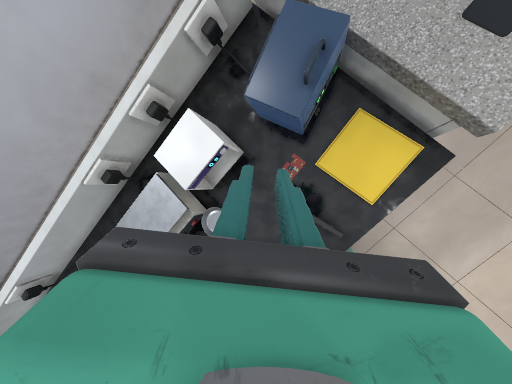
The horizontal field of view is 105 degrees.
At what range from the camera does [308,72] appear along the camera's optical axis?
30.9 cm

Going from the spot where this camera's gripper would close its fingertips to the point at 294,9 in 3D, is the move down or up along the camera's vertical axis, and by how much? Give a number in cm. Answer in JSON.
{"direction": "up", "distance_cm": 29.9}

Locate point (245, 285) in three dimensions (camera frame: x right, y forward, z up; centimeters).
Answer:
(-0.3, 6.1, -2.9)

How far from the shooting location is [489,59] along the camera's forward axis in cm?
30.0

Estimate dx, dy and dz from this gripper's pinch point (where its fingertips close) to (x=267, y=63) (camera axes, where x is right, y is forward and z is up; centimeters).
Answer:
(1.2, 14.4, 21.6)

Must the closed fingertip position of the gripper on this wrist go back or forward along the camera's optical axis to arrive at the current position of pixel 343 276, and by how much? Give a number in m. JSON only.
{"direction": "back", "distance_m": 0.140}

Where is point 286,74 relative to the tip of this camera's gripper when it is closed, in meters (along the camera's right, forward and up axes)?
(0.045, 0.135, 0.191)

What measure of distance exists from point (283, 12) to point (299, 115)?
0.18 metres

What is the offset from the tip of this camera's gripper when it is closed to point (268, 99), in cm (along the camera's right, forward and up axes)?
(1.4, 14.5, 15.2)

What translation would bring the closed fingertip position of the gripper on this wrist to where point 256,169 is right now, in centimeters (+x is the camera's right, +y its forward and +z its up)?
(-0.8, 28.1, 4.1)

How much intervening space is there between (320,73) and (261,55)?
11.3 centimetres

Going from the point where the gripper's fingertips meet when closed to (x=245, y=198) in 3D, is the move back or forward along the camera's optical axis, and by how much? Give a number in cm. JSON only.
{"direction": "back", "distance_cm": 7.2}

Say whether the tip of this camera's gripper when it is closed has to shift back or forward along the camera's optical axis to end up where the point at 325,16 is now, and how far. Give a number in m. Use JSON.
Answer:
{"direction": "forward", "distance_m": 0.115}

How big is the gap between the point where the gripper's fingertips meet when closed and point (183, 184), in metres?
0.26

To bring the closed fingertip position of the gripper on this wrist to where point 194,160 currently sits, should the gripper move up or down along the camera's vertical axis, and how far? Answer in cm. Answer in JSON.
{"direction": "up", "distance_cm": 4.9}

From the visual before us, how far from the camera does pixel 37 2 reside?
3.240 feet

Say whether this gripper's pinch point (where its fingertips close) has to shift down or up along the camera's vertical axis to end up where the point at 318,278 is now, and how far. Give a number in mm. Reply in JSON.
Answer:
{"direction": "down", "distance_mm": 45}

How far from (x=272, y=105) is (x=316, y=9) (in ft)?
0.55

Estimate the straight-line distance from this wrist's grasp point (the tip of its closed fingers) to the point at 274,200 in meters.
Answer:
0.28

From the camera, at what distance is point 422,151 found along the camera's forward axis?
1.289 feet
